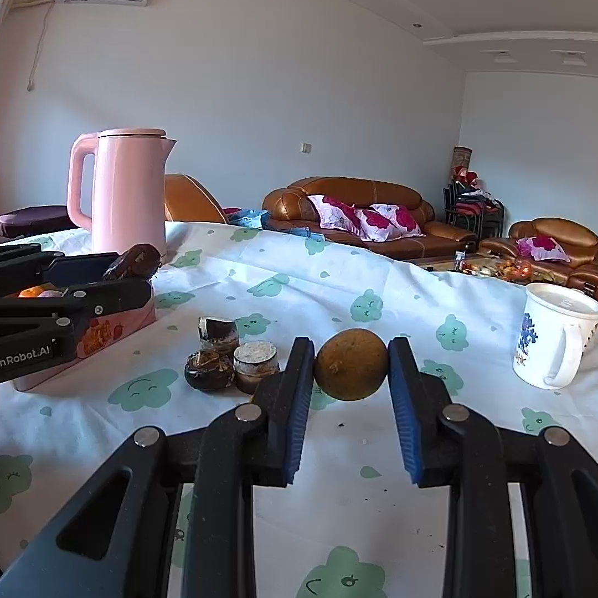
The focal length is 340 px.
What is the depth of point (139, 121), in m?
2.05
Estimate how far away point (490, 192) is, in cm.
425.5
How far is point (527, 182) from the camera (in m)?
3.86
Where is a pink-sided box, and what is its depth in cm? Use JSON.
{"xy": [111, 329], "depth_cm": 27.7}
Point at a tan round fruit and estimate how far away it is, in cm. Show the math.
Pixel: (351, 364)
Edges: (325, 392), (379, 337)
Span in the image = √((379 - 325)² + (392 - 337)²) = 77 px
Physical span ≈ 2.7 cm
Depth = focal length · physical span / span in the image = 340 · 2.7 / 77 = 11.9 cm
